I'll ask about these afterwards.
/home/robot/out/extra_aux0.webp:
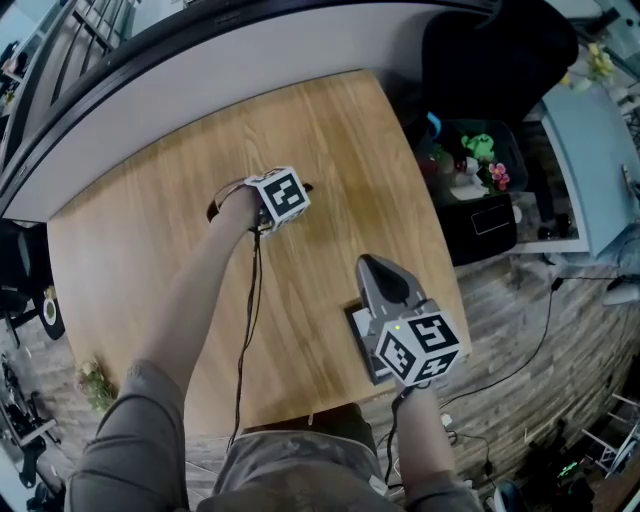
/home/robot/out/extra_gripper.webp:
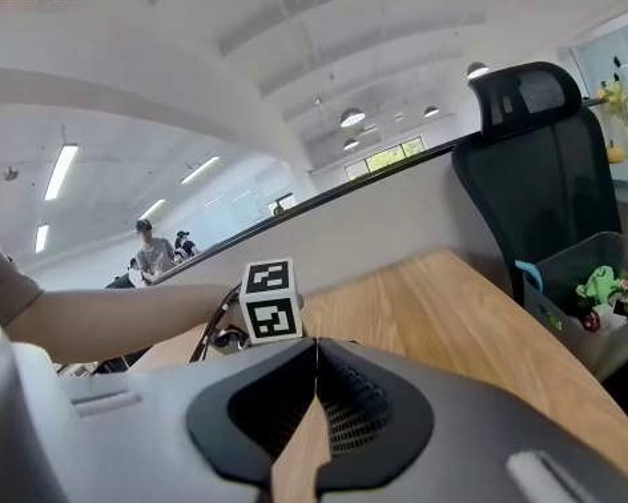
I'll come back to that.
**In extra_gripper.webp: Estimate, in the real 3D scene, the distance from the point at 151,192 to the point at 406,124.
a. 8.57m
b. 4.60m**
a

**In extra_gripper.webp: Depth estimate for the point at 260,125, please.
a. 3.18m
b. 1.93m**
a

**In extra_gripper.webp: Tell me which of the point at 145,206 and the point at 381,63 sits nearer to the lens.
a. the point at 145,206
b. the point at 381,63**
b

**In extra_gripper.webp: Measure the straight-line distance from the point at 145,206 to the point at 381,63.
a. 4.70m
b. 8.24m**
b

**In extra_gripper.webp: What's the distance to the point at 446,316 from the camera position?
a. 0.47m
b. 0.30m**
b

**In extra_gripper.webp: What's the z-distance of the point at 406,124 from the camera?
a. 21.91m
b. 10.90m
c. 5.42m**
c

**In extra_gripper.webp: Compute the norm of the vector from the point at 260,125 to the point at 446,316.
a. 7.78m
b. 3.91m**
b

